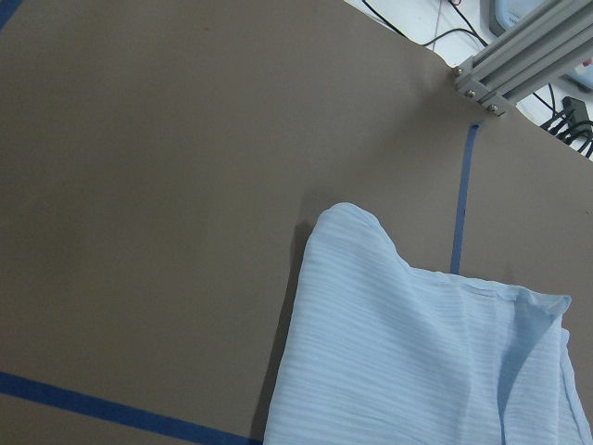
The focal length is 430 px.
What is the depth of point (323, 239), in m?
0.320
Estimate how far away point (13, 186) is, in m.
0.259
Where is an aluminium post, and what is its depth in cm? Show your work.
Pixel: (519, 66)
Endpoints: (514, 27), (548, 82)
Size in pixels = √((548 - 514)² + (82 - 27)²) = 65 px
Real size ≈ 6.3 cm
Distance from the camera = focal length × real size / size in pixels = 430 × 6.3 / 65 = 41.7 cm
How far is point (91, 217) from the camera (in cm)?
27.2
